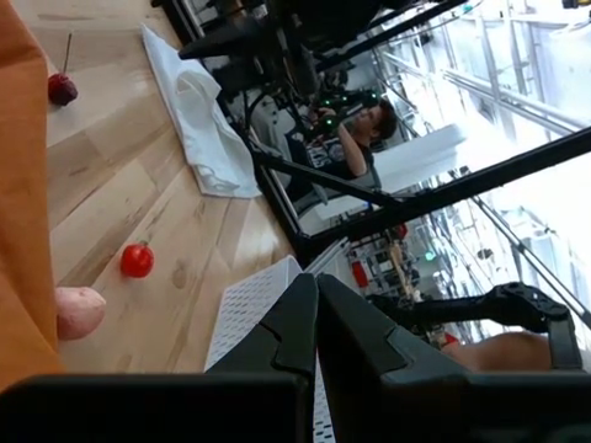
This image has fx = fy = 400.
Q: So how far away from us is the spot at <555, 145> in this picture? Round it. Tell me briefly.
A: Maybe 2 feet.
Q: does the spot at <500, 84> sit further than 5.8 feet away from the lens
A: Yes
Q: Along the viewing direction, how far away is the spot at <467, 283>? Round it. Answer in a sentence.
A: The camera is 14 feet from the spot at <467, 283>.
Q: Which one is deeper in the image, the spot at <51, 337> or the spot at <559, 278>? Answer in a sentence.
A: The spot at <559, 278> is further.
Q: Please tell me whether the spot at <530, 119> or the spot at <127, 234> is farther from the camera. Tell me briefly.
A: The spot at <530, 119>, I'd say.
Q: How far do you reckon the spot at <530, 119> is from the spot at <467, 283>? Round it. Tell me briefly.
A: roughly 6 feet
